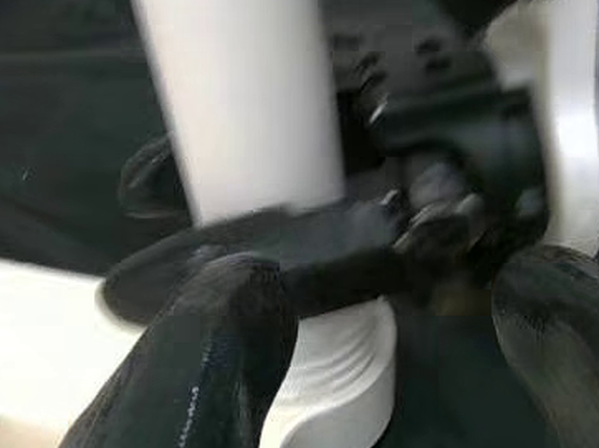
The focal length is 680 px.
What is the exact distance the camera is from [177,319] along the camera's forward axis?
75 mm

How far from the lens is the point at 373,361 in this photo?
21.0cm

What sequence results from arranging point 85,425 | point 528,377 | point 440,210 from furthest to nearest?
point 440,210 > point 528,377 > point 85,425

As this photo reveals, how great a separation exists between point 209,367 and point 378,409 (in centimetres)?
16.6

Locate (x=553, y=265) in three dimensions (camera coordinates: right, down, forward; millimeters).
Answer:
(34, 6, 90)

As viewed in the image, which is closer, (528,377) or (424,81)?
(528,377)

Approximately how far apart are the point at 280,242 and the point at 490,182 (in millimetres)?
44

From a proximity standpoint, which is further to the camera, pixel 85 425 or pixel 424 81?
pixel 424 81

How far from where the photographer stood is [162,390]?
6.5 cm

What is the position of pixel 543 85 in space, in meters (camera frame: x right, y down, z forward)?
(0.047, -0.027, 0.129)

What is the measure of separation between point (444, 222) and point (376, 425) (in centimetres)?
11.9

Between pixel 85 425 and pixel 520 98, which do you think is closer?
pixel 85 425

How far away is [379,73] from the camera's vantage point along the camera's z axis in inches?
5.77

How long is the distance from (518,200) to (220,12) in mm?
70

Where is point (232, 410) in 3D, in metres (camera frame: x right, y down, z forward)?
(-0.007, 0.019, 0.069)

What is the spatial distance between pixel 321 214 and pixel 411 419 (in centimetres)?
13.6

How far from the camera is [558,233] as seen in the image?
0.442ft

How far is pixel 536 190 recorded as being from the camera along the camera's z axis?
5.26 inches

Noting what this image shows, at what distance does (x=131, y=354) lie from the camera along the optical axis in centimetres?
7.4

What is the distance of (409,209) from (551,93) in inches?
1.40

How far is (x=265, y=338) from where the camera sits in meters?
0.086

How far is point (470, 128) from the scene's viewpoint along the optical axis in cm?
13.4

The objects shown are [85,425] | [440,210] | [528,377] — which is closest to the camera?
[85,425]
